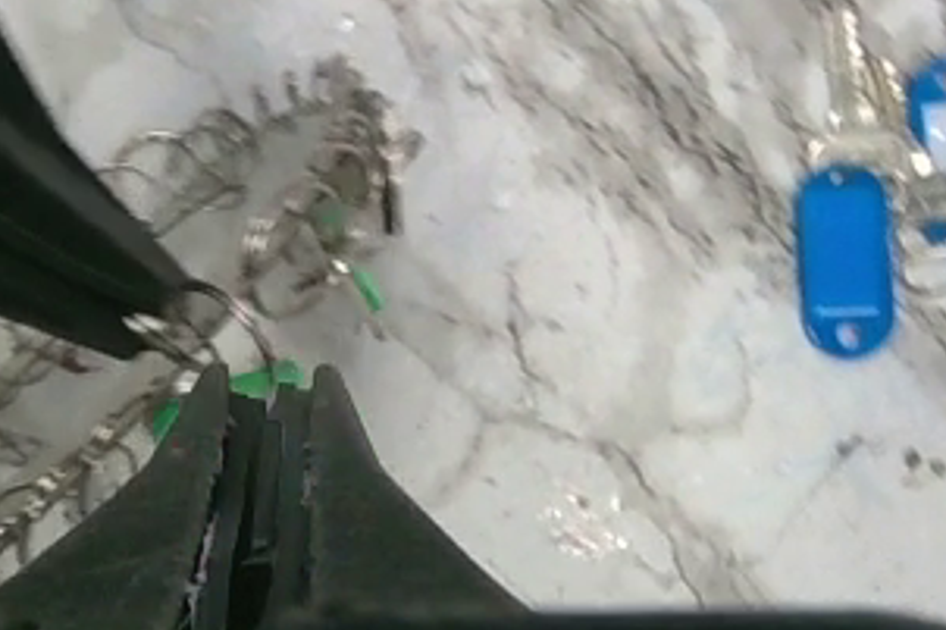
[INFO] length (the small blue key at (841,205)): 4.7 cm
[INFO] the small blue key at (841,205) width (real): 2.2 cm
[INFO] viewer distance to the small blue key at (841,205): 30.5 cm
